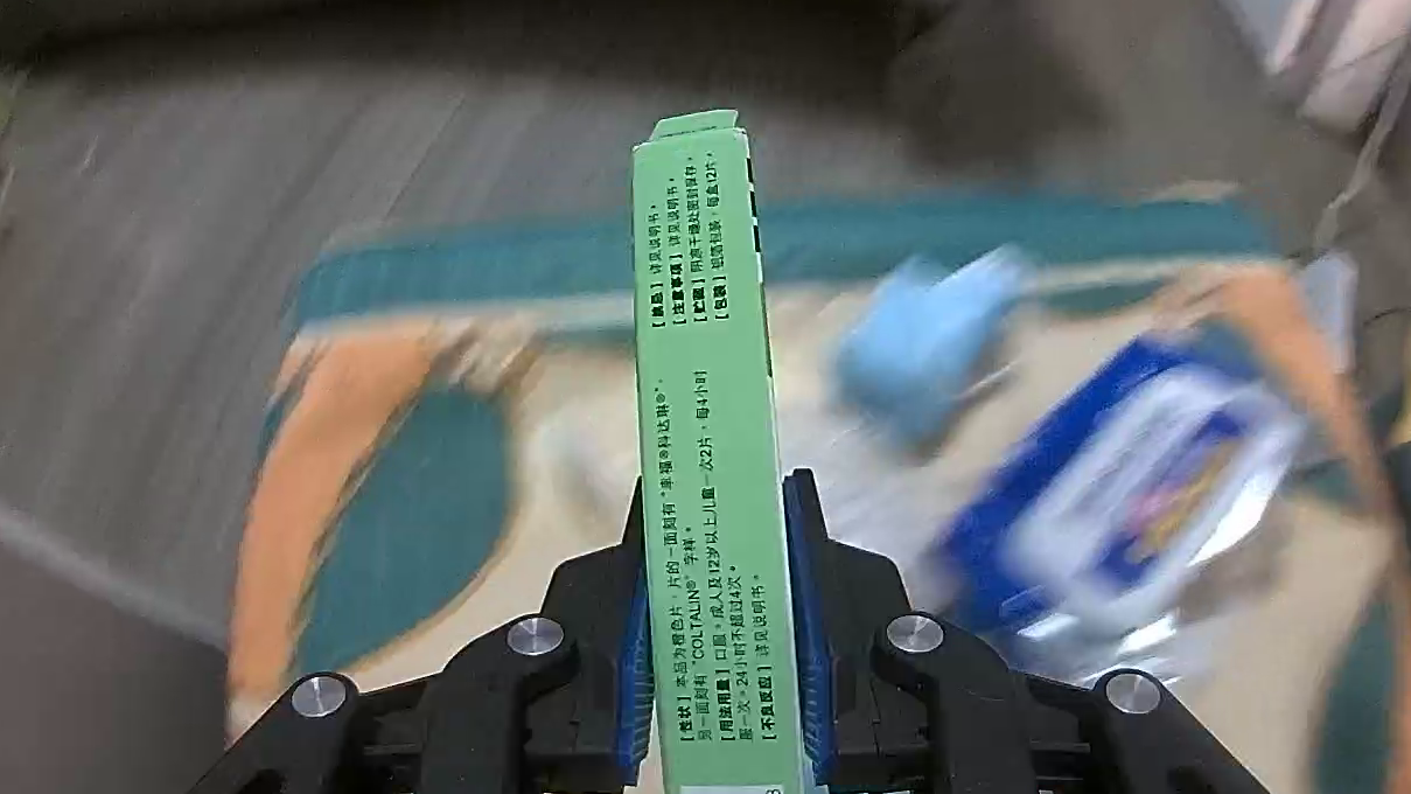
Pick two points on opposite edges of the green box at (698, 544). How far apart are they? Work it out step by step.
Real size ≈ 1.8 cm
Opposite edges: (646, 549), (784, 537)
Size in the image = √((784 − 646)² + (549 − 537)²) = 139 px
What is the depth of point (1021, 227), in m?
0.318
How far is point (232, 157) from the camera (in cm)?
70.6
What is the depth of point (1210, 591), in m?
0.226
